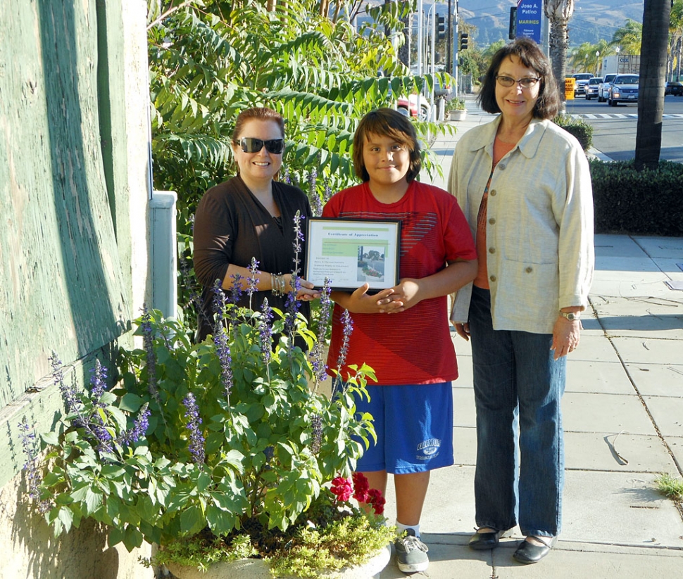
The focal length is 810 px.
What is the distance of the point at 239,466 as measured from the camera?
2.52 m

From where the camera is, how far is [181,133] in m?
5.17

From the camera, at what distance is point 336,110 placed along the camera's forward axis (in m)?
5.02

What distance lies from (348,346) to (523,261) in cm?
84

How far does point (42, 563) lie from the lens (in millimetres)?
2381

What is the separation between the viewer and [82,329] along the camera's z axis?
103 inches

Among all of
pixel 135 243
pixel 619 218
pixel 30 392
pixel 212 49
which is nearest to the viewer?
pixel 30 392

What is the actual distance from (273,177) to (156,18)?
7.54 feet

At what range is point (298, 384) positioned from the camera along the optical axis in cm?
277

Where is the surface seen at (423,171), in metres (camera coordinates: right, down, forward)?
(1.62, -2.34, 16.11)

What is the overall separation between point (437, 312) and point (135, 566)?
163 cm

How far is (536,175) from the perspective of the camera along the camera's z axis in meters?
3.44

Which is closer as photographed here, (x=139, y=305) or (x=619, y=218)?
(x=139, y=305)

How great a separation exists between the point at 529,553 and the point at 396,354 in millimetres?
1151

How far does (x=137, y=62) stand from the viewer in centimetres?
338

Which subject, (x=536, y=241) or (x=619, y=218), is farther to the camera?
(x=619, y=218)

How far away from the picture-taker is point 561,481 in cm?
371

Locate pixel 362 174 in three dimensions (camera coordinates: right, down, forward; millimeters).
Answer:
(95, -508, 3586)

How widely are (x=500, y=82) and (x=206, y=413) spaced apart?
1.88 metres

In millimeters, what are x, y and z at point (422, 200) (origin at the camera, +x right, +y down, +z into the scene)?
(347, -381, 3475)

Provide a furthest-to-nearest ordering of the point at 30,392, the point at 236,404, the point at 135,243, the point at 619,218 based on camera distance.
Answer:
the point at 619,218 → the point at 135,243 → the point at 236,404 → the point at 30,392

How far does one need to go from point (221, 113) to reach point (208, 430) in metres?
3.14

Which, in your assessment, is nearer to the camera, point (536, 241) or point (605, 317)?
point (536, 241)
